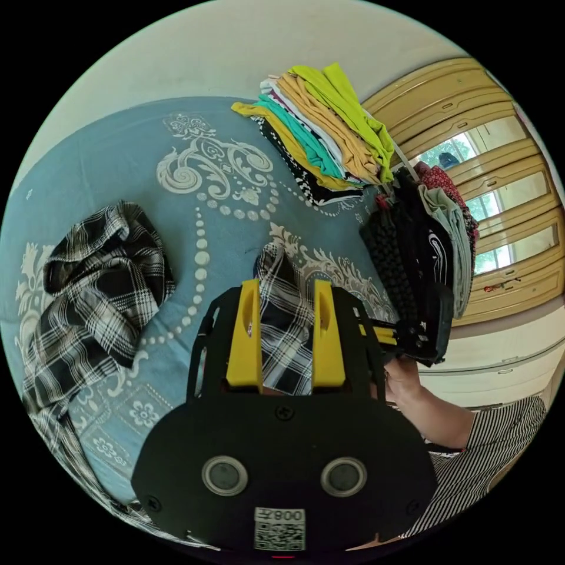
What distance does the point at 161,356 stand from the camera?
0.606ft

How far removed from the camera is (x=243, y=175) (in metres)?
0.323

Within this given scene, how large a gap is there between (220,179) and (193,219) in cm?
11.9

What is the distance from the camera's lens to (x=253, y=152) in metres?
0.353

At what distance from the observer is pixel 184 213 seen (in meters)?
0.240

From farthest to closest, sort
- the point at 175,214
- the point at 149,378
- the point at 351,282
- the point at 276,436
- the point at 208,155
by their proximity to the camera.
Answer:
the point at 351,282 > the point at 208,155 > the point at 175,214 > the point at 149,378 > the point at 276,436

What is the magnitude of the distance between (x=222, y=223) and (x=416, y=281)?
651mm

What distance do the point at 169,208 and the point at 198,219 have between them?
0.059 m

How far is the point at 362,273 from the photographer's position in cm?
49.1

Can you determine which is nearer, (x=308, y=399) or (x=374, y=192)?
(x=308, y=399)

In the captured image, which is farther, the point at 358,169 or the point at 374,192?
the point at 374,192

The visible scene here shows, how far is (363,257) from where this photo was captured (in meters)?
0.517

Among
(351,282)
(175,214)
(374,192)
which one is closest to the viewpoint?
(175,214)

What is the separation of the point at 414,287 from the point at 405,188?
1.675 ft

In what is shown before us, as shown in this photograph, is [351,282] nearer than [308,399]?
No

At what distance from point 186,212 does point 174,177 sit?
0.302ft

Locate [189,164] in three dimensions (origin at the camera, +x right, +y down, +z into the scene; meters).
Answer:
(-0.201, -0.258, 0.252)

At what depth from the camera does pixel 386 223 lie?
0.467 meters

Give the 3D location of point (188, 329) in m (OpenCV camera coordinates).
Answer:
(-0.143, 0.060, 0.215)

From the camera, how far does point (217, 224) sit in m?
0.271

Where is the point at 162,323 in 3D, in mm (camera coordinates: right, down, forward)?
(-176, 51, 196)

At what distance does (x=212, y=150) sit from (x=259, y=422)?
1.548ft

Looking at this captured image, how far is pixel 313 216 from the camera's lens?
1.376ft
